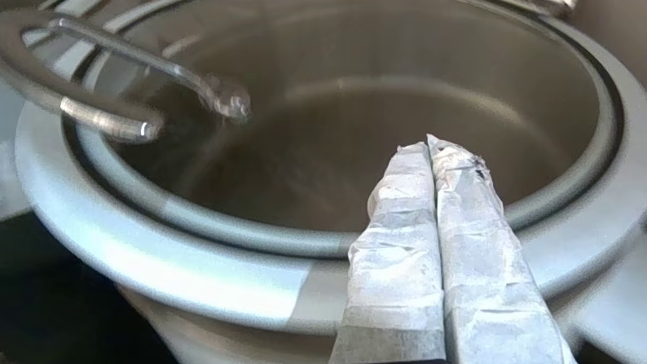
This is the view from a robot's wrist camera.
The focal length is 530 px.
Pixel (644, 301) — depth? ~22.1 centimeters.
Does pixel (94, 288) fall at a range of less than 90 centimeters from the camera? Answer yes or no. Yes.
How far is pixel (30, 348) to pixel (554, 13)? ~43.5 centimeters.
